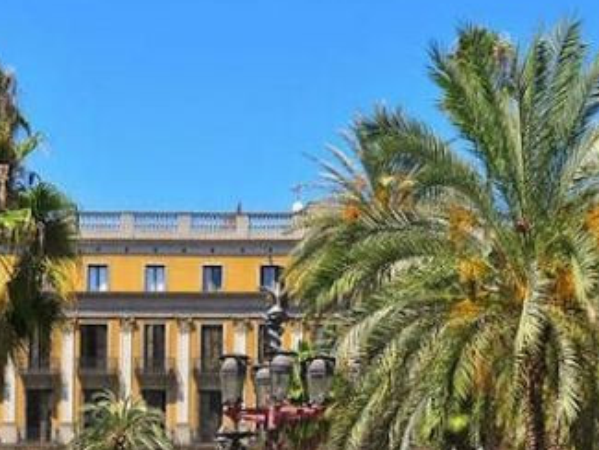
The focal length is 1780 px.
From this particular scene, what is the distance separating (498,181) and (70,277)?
8408mm

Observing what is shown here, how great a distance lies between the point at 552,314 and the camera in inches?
929

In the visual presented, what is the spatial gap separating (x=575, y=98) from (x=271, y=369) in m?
5.78

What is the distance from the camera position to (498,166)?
24546mm

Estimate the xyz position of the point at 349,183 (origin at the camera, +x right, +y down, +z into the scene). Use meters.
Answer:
(1.39, -1.16, 50.11)

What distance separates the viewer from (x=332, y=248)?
26084 millimetres

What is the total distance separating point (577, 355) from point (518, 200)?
7.40 feet

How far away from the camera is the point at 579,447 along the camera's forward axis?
33.2 metres

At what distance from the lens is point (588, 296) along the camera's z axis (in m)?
23.2

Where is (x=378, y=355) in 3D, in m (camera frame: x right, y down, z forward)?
(1.11, 1.82, 24.98)

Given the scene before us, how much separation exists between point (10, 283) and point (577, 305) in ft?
30.3

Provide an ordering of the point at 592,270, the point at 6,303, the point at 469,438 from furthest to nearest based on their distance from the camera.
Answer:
1. the point at 469,438
2. the point at 6,303
3. the point at 592,270

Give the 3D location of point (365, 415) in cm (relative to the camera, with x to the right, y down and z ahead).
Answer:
(98, 283, 2638)

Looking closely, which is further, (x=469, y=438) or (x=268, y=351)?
(x=469, y=438)

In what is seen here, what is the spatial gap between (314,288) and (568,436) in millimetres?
5796

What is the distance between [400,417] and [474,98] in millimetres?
4534

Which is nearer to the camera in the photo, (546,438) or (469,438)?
(546,438)

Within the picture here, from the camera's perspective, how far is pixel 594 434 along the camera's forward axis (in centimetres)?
3183

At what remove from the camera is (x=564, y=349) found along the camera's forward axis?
2332cm

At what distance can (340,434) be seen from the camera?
90.0 feet

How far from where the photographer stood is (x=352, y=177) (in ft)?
165

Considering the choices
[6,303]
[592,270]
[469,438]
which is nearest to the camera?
[592,270]
